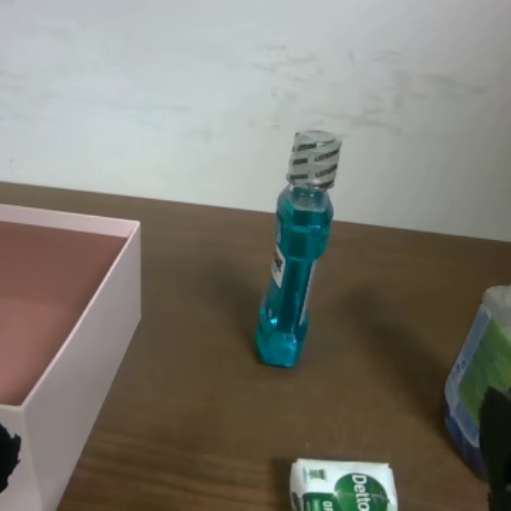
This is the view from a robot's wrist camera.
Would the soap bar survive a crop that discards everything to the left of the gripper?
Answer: yes
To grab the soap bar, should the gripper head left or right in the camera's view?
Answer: right
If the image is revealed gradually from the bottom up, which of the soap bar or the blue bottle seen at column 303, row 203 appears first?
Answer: the soap bar
